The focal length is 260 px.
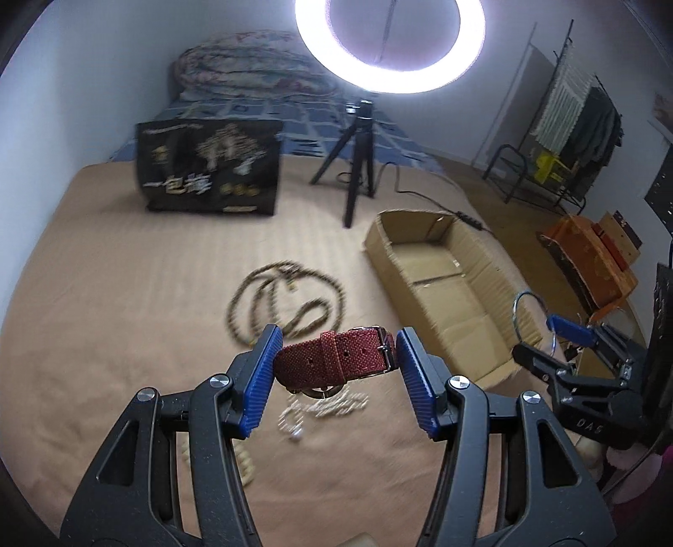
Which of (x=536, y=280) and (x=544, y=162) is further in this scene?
(x=544, y=162)

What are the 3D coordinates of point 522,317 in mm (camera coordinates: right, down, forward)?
(259, 72, 290)

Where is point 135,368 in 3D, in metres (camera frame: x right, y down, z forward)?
(-0.208, 0.106, 0.189)

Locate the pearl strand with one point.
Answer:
[324, 406]

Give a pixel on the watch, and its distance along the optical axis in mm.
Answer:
[337, 358], 90 mm

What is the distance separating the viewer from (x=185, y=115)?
0.673m

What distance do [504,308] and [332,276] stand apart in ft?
0.840

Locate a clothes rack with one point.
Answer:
(581, 110)

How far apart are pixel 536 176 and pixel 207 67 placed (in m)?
2.284

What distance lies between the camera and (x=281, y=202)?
41.5 cm

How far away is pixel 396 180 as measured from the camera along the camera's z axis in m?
0.570

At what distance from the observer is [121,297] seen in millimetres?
231

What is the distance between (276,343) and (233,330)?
0.168m

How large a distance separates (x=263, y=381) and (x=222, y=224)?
31.7 centimetres

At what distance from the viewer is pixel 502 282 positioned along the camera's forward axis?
32.4cm

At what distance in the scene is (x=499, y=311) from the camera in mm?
327

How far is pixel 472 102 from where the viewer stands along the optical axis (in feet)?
4.751

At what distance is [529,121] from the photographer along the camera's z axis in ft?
5.136

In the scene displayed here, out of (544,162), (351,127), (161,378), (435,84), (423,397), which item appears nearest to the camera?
(423,397)

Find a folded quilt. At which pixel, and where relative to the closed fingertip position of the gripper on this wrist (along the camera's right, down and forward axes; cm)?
(253, 67), offset (-33.4, -81.5, 63.3)

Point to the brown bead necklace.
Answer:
(273, 302)

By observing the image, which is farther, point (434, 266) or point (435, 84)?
point (434, 266)
